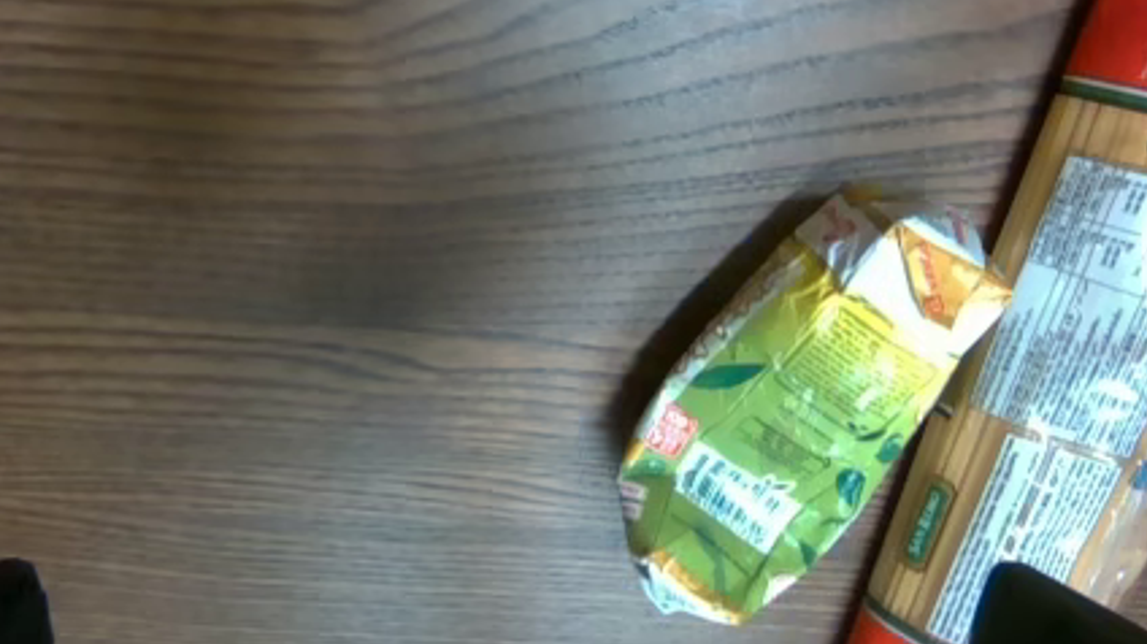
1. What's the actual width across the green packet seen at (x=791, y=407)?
Around 6.4 cm across.
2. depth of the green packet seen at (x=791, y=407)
I'd say 24.7 cm.
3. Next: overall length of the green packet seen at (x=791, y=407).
14.1 cm or so.
